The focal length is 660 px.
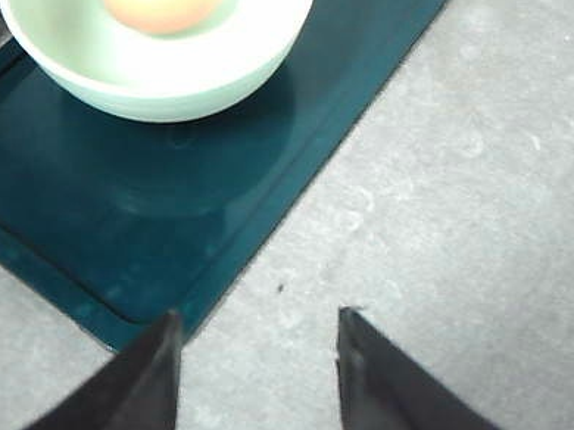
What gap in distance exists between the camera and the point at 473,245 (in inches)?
11.94

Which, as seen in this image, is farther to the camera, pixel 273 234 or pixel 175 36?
pixel 175 36

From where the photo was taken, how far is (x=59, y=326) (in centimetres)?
27.5

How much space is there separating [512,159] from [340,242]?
0.10 meters

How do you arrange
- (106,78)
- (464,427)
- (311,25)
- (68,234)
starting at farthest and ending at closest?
1. (311,25)
2. (106,78)
3. (68,234)
4. (464,427)

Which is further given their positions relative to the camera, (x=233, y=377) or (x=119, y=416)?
(x=233, y=377)

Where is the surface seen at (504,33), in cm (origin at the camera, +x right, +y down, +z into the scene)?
(11.5, -9.6, 35.3)

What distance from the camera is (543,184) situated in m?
0.32

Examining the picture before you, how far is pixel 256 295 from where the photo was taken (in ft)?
0.94

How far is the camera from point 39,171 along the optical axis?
0.30 m

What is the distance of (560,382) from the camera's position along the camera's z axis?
0.28 m

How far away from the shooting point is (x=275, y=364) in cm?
27.6

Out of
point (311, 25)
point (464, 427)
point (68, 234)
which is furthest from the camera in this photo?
point (311, 25)

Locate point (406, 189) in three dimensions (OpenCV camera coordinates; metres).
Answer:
(0.056, -0.012, 0.312)

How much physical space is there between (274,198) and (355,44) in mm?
98

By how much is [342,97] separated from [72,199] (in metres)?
0.14

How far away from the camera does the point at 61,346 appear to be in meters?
0.27

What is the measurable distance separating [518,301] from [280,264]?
0.339 feet

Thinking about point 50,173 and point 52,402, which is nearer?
point 52,402

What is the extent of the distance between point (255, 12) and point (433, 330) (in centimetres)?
16.7

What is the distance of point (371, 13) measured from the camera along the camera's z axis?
348 millimetres

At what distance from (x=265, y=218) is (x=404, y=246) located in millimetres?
63

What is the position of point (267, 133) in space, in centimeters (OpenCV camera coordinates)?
(-0.9, -3.9, 31.5)
